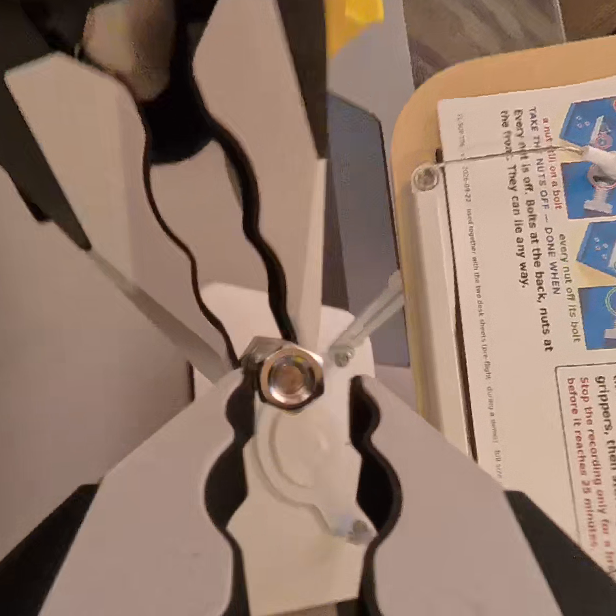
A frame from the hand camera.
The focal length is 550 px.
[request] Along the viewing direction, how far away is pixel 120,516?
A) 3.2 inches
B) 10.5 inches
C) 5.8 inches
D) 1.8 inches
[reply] A) 3.2 inches
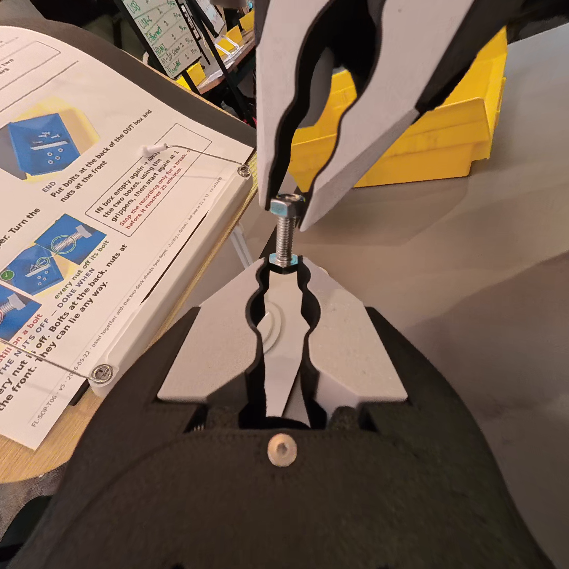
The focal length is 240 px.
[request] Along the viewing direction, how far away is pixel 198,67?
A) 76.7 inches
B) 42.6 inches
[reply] A) 76.7 inches
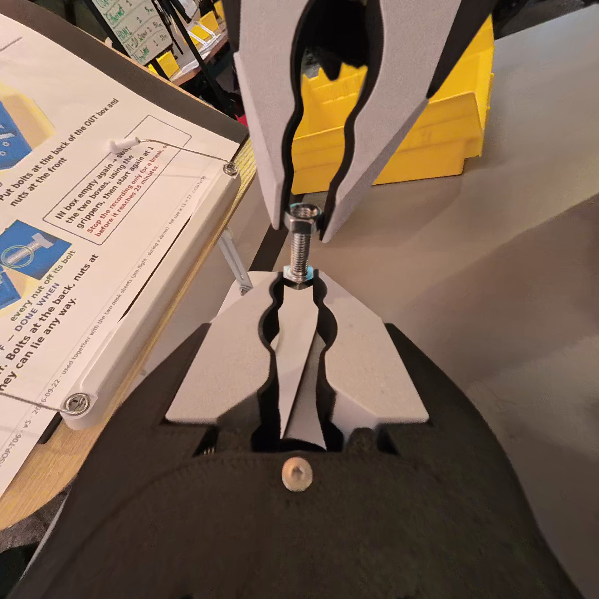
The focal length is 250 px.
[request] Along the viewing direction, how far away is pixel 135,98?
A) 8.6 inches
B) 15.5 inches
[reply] A) 8.6 inches
